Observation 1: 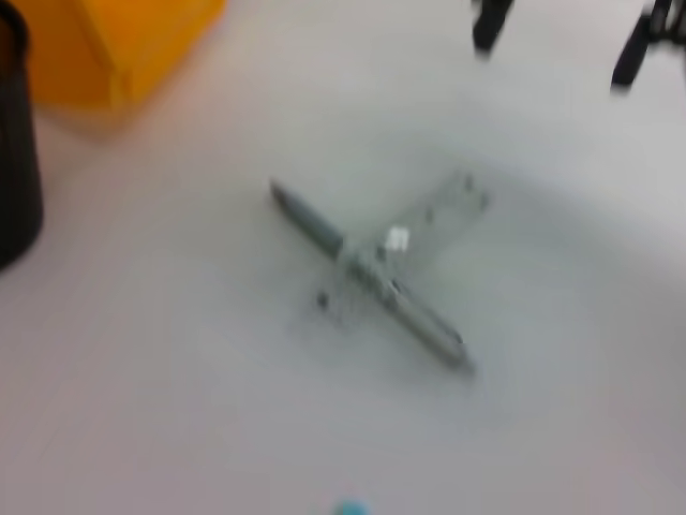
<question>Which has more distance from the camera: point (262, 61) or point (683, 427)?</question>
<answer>point (262, 61)</answer>
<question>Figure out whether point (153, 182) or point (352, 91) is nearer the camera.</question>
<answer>point (153, 182)</answer>
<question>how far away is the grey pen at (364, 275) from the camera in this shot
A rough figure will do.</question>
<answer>33 centimetres</answer>
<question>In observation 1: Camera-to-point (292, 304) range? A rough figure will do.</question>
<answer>32 centimetres</answer>
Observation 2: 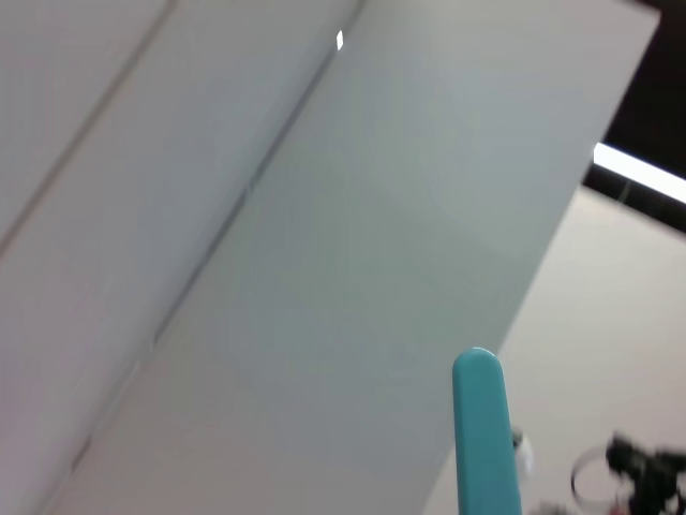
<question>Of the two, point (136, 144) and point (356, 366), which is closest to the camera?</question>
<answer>point (136, 144)</answer>
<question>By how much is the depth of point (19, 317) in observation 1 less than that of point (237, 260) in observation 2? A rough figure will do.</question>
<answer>59 centimetres</answer>
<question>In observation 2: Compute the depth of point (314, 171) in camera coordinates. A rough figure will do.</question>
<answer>89 centimetres</answer>
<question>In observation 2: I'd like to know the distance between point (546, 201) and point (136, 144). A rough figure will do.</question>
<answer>52 centimetres</answer>
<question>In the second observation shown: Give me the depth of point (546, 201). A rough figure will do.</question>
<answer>85 centimetres</answer>
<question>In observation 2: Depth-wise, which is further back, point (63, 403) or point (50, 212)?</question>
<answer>point (63, 403)</answer>
